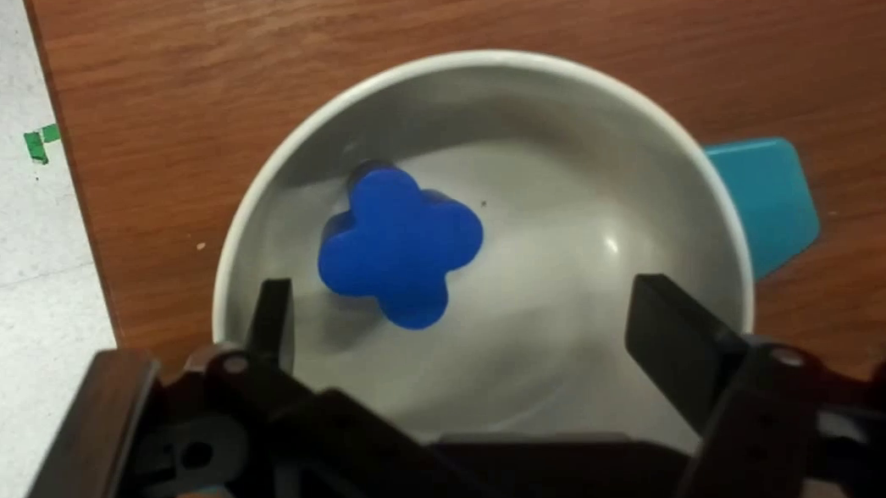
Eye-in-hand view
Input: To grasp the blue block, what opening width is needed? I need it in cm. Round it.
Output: 4 cm
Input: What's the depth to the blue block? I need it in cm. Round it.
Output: 17 cm
